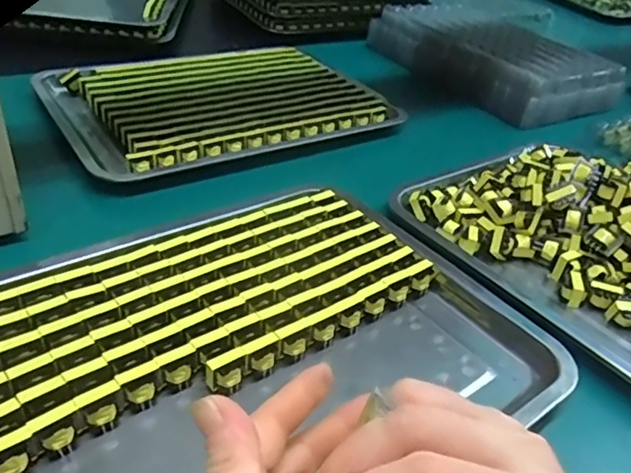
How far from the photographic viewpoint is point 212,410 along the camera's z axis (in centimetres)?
18.8

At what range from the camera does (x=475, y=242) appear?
48.8cm

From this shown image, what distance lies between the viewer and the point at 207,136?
1.920ft

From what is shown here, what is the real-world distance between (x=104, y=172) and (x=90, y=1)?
698 mm

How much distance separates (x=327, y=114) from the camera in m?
0.655

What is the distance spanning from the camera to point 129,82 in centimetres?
67.2

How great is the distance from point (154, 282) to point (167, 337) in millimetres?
52

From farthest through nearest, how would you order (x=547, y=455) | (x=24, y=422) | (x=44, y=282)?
(x=44, y=282), (x=24, y=422), (x=547, y=455)

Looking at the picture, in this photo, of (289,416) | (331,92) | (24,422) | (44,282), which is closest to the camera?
(289,416)

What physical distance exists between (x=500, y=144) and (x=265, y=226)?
38.5 cm

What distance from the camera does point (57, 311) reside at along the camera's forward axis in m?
0.363

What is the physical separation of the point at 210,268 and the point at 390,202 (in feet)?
0.618

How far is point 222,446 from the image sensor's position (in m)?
0.182

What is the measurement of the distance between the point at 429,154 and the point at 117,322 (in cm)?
47.0

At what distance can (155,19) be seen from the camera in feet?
2.669

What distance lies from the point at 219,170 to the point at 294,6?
19.17 inches

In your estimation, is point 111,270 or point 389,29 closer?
point 111,270

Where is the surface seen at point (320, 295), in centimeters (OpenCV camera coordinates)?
(0.3, 4.3, 40.1)

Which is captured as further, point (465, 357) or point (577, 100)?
point (577, 100)

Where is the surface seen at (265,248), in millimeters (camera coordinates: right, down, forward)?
(-39, 10, 438)

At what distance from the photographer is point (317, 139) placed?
25.14 inches

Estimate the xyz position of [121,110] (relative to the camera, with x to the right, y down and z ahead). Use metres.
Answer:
(-0.216, -0.140, 0.615)

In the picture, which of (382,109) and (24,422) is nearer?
(24,422)
